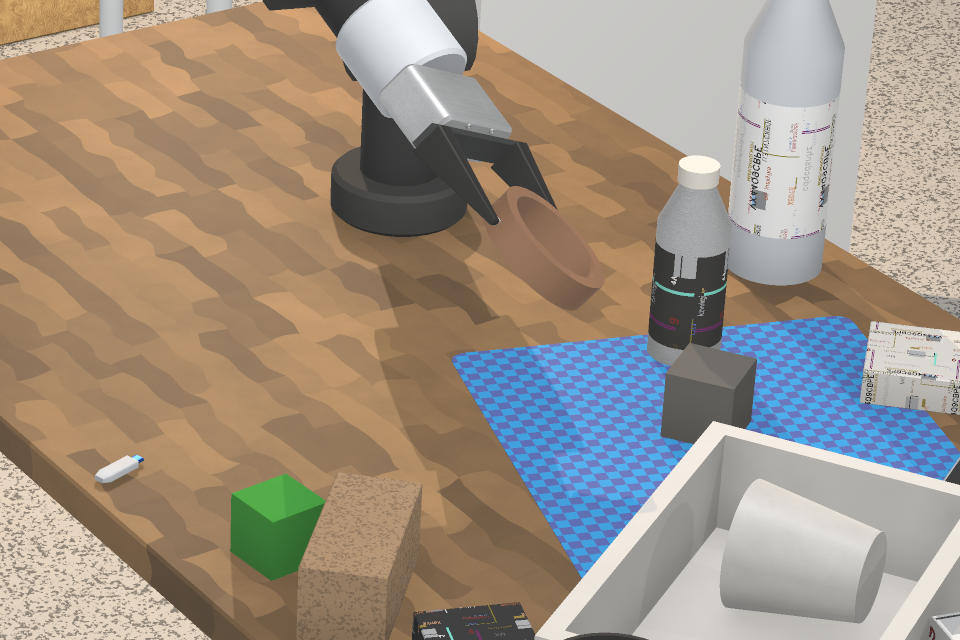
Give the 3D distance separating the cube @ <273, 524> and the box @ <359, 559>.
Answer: 0.08 meters.
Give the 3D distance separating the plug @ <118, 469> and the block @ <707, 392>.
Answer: 0.41 meters.
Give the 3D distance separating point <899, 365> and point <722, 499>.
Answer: 0.24 meters.
